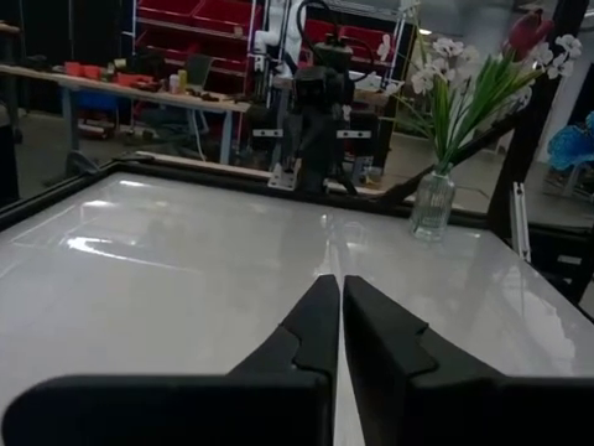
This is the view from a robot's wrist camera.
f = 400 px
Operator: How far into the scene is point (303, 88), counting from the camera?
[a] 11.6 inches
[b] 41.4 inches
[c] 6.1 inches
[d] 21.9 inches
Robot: d
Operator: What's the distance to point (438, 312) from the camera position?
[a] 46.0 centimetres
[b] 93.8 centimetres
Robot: a
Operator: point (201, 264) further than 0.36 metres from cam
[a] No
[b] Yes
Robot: b
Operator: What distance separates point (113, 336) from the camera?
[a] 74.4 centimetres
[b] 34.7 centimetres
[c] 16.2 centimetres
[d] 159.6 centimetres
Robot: b
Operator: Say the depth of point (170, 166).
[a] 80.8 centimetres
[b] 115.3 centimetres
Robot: a
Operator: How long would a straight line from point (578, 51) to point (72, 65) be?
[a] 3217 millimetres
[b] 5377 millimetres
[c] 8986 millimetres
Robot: a
